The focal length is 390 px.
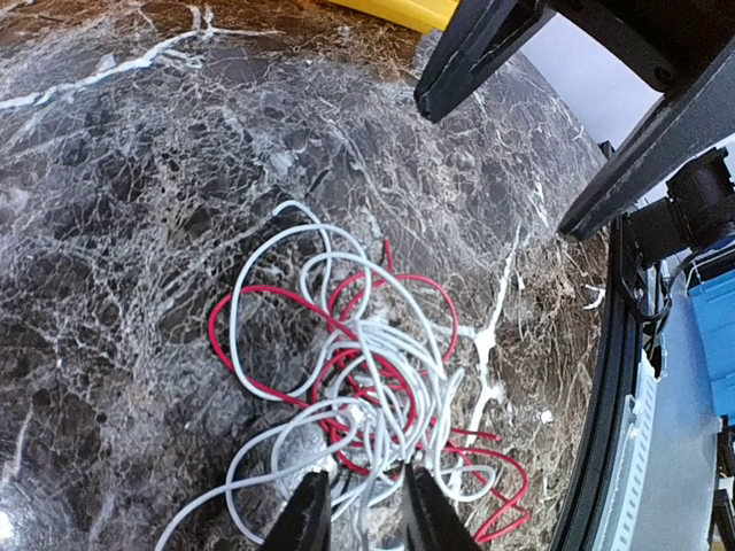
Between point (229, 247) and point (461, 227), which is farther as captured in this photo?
point (461, 227)

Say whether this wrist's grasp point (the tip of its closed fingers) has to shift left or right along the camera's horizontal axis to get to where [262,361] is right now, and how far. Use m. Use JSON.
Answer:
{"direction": "left", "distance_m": 0.036}

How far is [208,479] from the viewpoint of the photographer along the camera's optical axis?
0.109m

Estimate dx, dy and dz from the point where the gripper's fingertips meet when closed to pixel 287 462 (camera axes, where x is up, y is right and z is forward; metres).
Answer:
(-0.009, -0.027, 0.032)

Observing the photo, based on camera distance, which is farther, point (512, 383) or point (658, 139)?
point (512, 383)

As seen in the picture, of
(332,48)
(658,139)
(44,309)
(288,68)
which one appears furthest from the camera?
(332,48)

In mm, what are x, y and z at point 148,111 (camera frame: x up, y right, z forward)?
(69, -87, 138)

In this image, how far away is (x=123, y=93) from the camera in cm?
13.3

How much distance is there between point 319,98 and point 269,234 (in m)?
0.088

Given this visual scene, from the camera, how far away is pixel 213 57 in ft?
0.537

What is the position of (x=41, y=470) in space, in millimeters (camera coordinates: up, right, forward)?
(-58, -95, 81)

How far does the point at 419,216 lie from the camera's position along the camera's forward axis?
199 mm

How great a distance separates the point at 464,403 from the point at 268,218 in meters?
0.120

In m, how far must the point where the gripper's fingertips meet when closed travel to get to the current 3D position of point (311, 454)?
0.042

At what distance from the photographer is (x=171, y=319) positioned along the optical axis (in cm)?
12.0

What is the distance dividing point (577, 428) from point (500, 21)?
0.238m

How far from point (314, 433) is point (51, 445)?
0.090 metres

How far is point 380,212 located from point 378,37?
15.2 centimetres

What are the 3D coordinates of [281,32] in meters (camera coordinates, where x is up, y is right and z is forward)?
(0.141, -0.044, 0.195)

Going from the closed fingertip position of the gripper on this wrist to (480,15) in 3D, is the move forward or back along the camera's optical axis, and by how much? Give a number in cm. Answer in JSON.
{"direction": "back", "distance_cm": 1.8}

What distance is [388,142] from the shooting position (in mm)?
207

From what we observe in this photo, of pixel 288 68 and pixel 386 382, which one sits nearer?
pixel 386 382

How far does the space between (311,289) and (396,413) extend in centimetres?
5.7

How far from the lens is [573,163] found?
1.179 feet

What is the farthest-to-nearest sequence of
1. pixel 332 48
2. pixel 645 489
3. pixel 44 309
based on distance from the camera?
pixel 645 489 → pixel 332 48 → pixel 44 309

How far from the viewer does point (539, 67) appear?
0.477m

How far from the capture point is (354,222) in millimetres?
175
